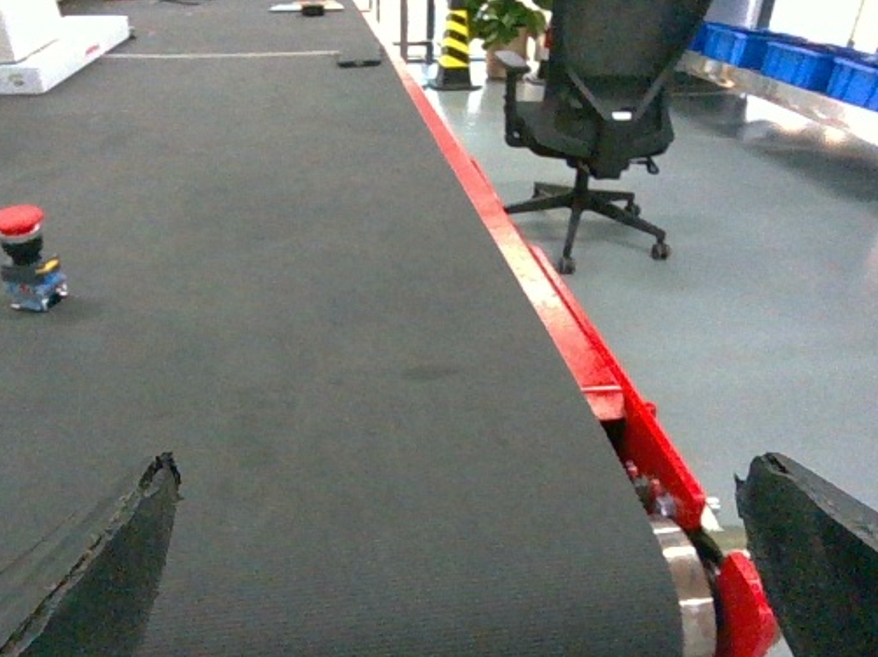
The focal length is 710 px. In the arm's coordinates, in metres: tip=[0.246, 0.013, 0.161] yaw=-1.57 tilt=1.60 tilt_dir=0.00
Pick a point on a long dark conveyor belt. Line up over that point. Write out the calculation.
Long dark conveyor belt: pixel (259, 338)
Spot straight below the gripper: below the picture
Offset right in the picture: about -0.117 m
Offset up in the picture: about 0.383 m
Picture right, in the arm's axes = (cos(yaw), sin(yaw)) = (cos(-1.57), sin(-1.57)) = (0.001, -1.000)
Picture up, in the arm's axes = (-sin(yaw), cos(yaw)) = (1.000, 0.001)
Move = offset right * picture right + offset up * picture up = -0.117 * (0.001, -1.000) + 0.383 * (1.000, 0.001) = (0.383, 0.117) m
New position = tip + move = (0.246, 0.013) + (0.383, 0.117) = (0.629, 0.130) m
Length of the move = sqrt(0.383^2 + 0.117^2) = 0.400 m
Lined up before the move (within 0.02 m)? 0.400 >= 0.02, so no
